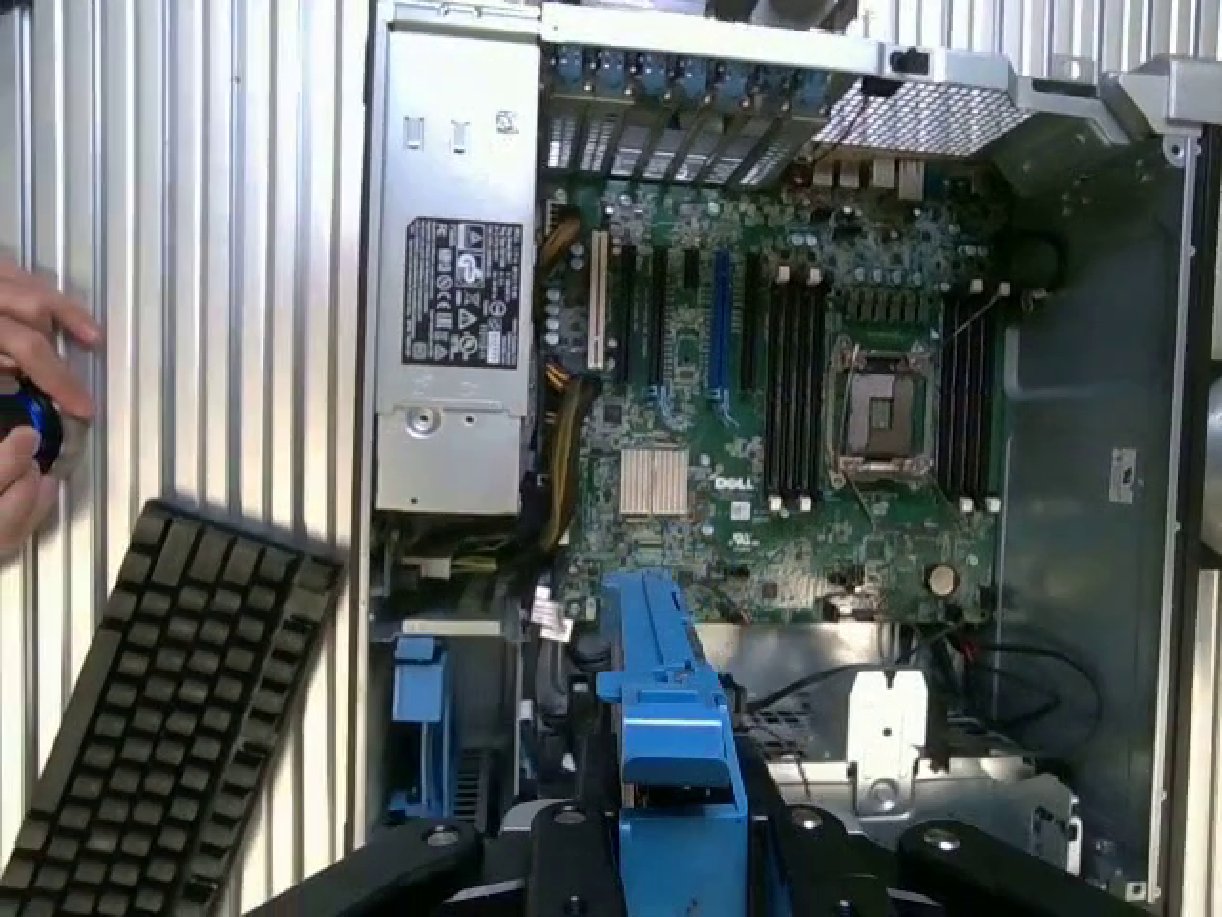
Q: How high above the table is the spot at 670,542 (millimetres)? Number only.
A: 16
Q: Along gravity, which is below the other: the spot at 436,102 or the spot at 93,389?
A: spot at 93,389
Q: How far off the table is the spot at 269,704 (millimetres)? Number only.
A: 30
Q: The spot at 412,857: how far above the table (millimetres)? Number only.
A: 413
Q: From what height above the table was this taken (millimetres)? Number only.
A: 503
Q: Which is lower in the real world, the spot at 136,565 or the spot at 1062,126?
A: spot at 136,565
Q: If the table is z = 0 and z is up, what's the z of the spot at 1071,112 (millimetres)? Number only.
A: 151
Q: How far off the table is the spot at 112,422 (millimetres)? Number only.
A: 0
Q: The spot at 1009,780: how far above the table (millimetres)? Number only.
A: 95
